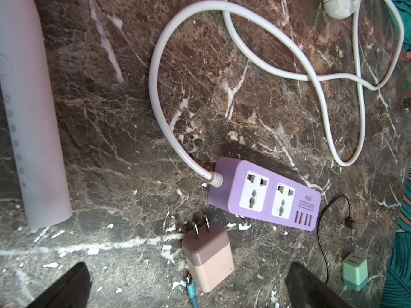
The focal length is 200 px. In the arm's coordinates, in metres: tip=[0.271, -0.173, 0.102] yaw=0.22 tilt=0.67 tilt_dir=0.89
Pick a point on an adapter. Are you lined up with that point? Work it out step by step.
Adapter: pixel (211, 260)
Spot straight below the gripper: (131, 216)
Gap right in the image: about 0.063 m
Gap up in the image: about -0.043 m
Image right, in the arm's axes = (cos(yaw), sin(yaw)) = (cos(0.22), sin(0.22)) = (0.976, 0.218)
Image up, in the arm's axes = (-sin(yaw), cos(yaw)) = (-0.218, 0.976)
Move = gap right * image right + gap up * image up = 0.063 * (0.976, 0.218) + (-0.043) * (-0.218, 0.976) = (0.071, -0.028) m
New position = tip + move = (0.271, -0.173) + (0.071, -0.028) = (0.342, -0.201) m
Distance to move = sqrt(0.071^2 + (-0.028)^2) = 0.076 m
Lined up (within 0.02 m)? 0.076 >= 0.02, so no
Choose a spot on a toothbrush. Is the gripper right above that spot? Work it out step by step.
Toothbrush: pixel (25, 108)
Spot straight below the gripper: (131, 216)
Gap right in the image: about -0.064 m
Gap up in the image: about 0.076 m
Image right, in the arm's axes = (cos(yaw), sin(yaw)) = (cos(0.22), sin(0.22)) = (0.976, 0.218)
Image up, in the arm's axes = (-sin(yaw), cos(yaw)) = (-0.218, 0.976)
Move = gap right * image right + gap up * image up = -0.064 * (0.976, 0.218) + 0.076 * (-0.218, 0.976) = (-0.079, 0.060) m
New position = tip + move = (0.271, -0.173) + (-0.079, 0.060) = (0.192, -0.113) m
Distance to move = sqrt((-0.079)^2 + 0.060^2) = 0.099 m
Lined up (within 0.02 m)? 0.099 >= 0.02, so no
